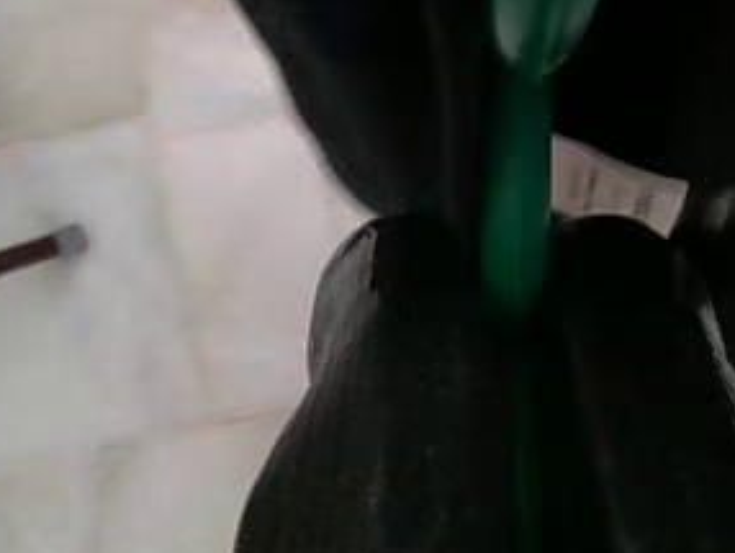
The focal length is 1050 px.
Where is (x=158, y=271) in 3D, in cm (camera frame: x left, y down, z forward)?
(18.0, -0.5, 91.7)

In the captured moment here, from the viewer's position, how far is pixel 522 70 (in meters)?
0.074

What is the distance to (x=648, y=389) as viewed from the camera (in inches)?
2.60

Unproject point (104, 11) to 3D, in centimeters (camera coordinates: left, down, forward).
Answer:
(24.6, -24.9, 97.7)

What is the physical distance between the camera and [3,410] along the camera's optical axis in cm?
92.4

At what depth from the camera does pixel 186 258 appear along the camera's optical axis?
914mm

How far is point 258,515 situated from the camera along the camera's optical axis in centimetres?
6.6

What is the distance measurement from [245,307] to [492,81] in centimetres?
82.7

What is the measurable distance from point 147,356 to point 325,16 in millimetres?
838

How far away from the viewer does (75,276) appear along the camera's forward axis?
0.931m

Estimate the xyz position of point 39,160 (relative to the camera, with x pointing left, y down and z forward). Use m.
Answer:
(0.297, -0.106, 0.960)

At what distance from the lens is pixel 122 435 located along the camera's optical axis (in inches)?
35.38

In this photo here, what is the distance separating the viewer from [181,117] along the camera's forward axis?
0.940 meters

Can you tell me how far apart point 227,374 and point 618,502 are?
0.842m

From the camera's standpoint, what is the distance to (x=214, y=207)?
91.7cm
